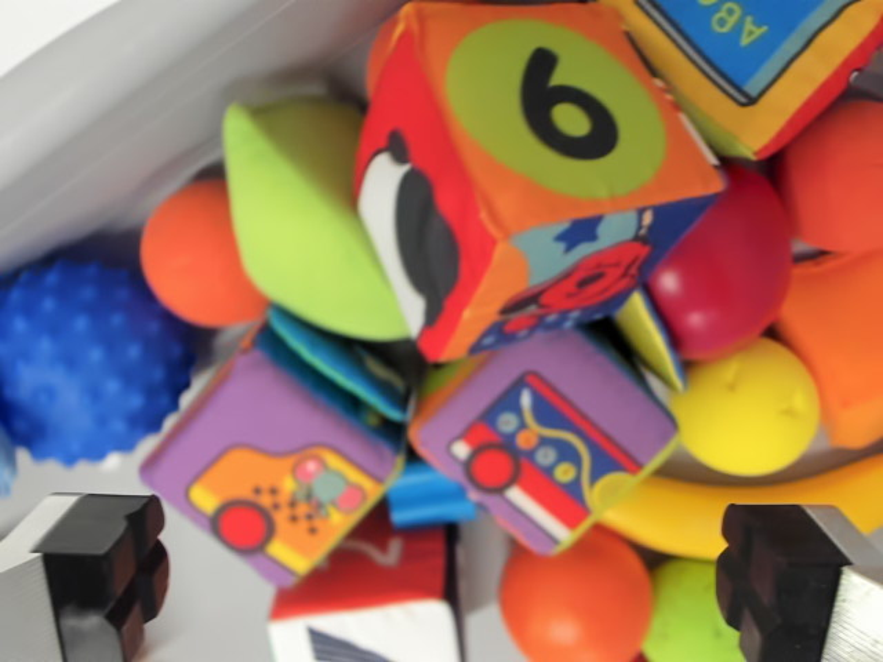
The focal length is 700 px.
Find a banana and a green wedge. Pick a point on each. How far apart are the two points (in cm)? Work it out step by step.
Banana: pixel (690, 515), depth ≈ 34.0 cm
Green wedge: pixel (297, 214), depth ≈ 24.2 cm
Difference in the image plane ≈ 21.2 cm
Depth difference = 34.0 - 24.2 = 9.8 cm
Straight-line distance = sqrt(difference in the image plane^2 + depth difference^2) = sqrt(21.2^2 + 9.8^2) = 23.4 cm
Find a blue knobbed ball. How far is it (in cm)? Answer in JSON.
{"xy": [83, 362], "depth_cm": 26.3}
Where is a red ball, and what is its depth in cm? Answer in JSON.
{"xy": [725, 269], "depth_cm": 26.1}
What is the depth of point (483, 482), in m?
0.28
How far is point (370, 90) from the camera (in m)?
0.27
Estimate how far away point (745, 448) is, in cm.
30.1
